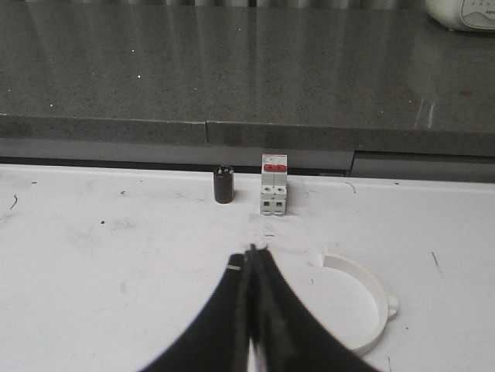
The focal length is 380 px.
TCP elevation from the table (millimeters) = 283
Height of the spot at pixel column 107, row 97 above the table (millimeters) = 95
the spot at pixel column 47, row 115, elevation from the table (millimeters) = 95
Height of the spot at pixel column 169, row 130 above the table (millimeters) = 80
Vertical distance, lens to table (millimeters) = 381
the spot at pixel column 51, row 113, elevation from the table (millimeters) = 95
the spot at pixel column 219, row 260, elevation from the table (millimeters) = 0
